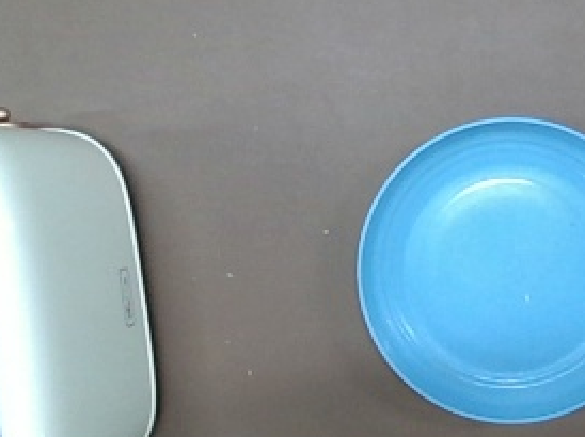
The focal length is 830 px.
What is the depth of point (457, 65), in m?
0.555
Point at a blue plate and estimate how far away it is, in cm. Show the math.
Location: (511, 256)
Edge pixels: (511, 118), (511, 423)
Apparent span = 423 − 118 = 305 px
Actual span ≈ 20.0 cm
Depth = focal length × actual span ÷ apparent span = 830 × 20.0 ÷ 305 = 54.4 cm
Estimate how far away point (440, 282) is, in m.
0.555
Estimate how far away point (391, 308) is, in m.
0.551
